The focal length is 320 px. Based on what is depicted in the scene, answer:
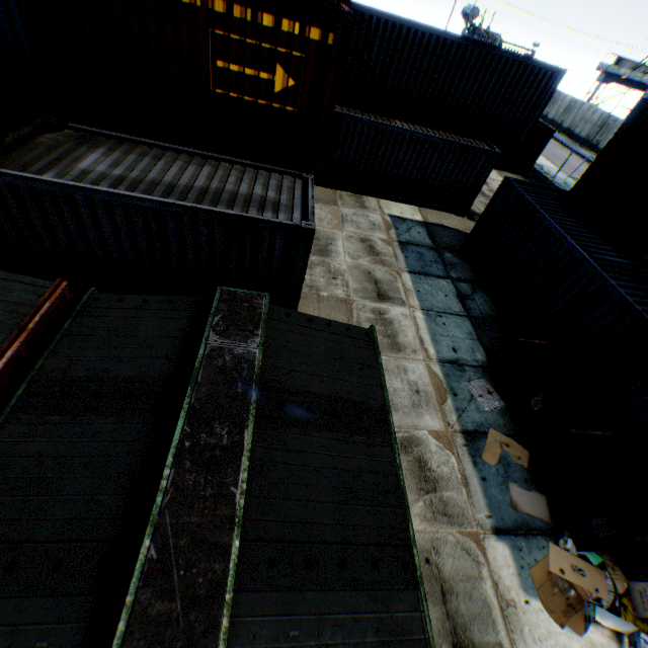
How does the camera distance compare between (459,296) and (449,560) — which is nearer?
(449,560)

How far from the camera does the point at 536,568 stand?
19.3 feet

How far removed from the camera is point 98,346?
301 centimetres

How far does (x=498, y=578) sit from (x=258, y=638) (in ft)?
18.8

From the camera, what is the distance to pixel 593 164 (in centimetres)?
1127

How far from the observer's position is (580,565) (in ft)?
19.9

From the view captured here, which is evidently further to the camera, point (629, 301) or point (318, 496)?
point (629, 301)

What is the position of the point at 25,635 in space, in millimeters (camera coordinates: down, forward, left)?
(1646, 1713, 1576)

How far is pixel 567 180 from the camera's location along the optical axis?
25.2 metres

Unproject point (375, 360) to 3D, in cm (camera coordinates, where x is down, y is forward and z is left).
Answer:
(42, 369, -58)

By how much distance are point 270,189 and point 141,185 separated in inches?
101

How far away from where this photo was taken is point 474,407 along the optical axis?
317 inches

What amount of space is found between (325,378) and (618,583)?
24.4 ft

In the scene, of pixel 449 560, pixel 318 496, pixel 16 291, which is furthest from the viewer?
pixel 449 560

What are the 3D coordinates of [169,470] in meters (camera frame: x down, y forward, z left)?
(0.98, 2.17, 1.04)

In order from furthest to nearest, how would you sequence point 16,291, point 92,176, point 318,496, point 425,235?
point 425,235 → point 92,176 → point 16,291 → point 318,496

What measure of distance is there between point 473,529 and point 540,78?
16.8 meters

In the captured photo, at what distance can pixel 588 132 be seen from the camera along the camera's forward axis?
36.5 m

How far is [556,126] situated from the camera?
41.0 m

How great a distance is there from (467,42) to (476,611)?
17.2 meters

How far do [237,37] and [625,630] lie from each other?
41.1 ft

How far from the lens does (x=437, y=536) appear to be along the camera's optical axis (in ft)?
19.3

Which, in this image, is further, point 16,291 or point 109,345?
point 16,291
